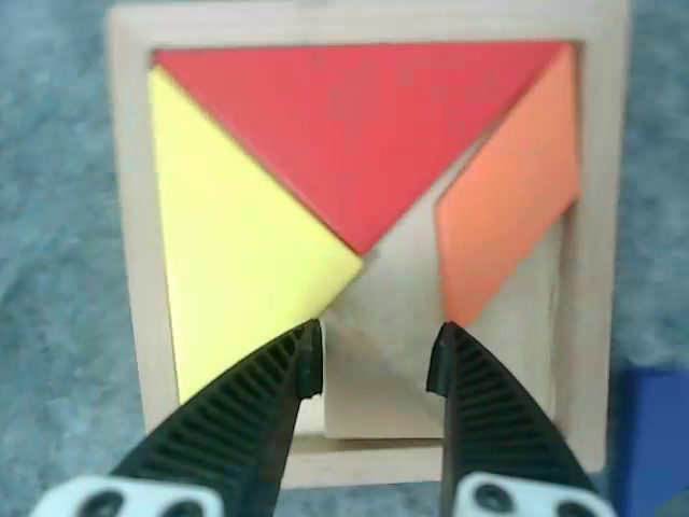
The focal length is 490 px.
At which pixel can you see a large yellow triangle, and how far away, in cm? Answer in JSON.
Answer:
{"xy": [231, 280], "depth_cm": 13.7}

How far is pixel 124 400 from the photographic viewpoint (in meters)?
0.15

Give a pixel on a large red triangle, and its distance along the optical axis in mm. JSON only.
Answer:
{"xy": [355, 129], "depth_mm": 129}

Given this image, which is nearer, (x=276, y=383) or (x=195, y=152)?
(x=276, y=383)

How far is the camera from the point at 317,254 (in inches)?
5.31

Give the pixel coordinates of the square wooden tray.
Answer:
(129, 269)

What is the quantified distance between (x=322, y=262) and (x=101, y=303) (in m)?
0.07

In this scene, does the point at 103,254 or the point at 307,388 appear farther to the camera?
the point at 103,254

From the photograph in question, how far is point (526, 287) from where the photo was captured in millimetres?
138

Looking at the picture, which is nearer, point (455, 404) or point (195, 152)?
point (455, 404)

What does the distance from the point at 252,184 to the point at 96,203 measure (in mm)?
48

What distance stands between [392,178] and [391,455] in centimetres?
7.9

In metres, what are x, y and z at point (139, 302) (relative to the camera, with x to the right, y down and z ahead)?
(-0.057, 0.014, 0.139)

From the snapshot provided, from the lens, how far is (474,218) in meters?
0.13

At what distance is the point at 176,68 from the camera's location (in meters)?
0.13

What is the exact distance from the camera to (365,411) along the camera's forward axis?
0.14 meters

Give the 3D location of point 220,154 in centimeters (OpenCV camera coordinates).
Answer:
(-3.2, -2.7, 13.2)

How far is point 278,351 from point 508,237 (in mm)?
69

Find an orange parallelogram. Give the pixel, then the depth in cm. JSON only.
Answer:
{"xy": [506, 205], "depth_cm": 13.2}

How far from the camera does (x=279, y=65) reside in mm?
128

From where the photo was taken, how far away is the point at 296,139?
130mm
